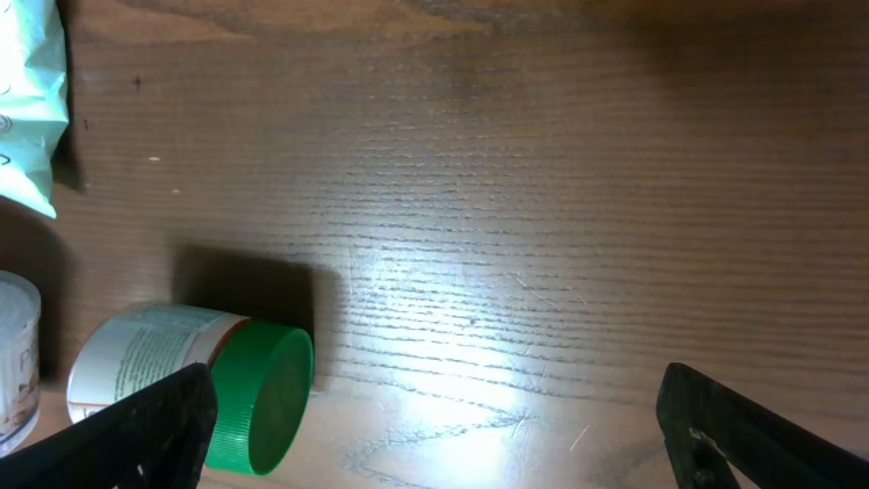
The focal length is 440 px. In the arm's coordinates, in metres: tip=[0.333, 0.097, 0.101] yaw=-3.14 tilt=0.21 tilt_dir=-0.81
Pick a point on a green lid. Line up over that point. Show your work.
Green lid: pixel (264, 364)
Spot straight below the gripper: (467, 252)
Offset right in the picture ≈ -0.081 m
Offset up in the picture ≈ -0.040 m
Picture right, in the arm's axes = (cos(yaw), sin(yaw)) = (cos(-3.14), sin(-3.14)) = (-1.000, -0.002)
Picture up, in the arm's axes = (-sin(yaw), cos(yaw)) = (0.002, -1.000)
Move = offset right × picture right + offset up × picture up = -0.081 × (-1.000, -0.002) + (-0.040) × (0.002, -1.000) = (0.081, 0.040) m
Target = tip + move = (0.333, 0.097) + (0.081, 0.040) = (0.414, 0.137) m
Length of the move = √(0.081² + 0.040²) = 0.090 m
Lined up before the move (within 0.02 m)? 0.090 ≥ 0.02, so no
